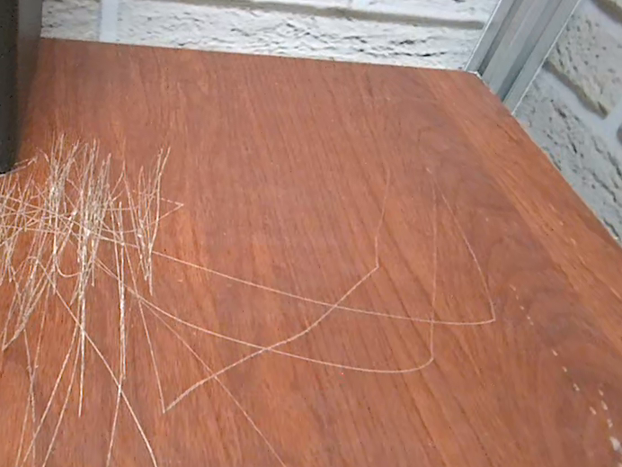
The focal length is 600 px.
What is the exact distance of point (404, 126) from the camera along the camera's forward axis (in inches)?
16.54

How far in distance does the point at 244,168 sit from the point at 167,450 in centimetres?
17.5

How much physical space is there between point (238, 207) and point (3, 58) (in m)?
0.132

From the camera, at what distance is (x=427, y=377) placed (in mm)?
270

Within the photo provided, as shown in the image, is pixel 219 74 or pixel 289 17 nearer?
pixel 219 74

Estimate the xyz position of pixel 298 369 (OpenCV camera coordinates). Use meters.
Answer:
(-0.006, 0.050, 0.248)

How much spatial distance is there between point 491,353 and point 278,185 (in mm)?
126

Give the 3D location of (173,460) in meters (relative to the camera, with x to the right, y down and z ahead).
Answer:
(-0.046, 0.072, 0.200)

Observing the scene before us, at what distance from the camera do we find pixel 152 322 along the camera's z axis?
9.43 inches

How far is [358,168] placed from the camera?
374 mm

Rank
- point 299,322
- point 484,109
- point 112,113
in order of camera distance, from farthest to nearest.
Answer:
point 484,109
point 112,113
point 299,322

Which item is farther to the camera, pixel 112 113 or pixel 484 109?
pixel 484 109

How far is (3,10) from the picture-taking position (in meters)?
0.225

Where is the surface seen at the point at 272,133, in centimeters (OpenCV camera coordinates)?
(-2.6, -5.5, 37.7)

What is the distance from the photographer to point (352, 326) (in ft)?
0.908

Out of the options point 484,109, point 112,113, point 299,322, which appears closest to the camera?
point 299,322

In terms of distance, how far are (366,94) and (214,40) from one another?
136 millimetres

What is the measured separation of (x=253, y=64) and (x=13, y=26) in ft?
0.716

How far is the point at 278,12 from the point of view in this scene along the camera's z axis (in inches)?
19.56

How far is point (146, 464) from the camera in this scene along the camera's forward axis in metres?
0.195

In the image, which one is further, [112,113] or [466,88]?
[466,88]

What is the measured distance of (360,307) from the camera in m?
0.288

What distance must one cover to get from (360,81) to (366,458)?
0.282 metres
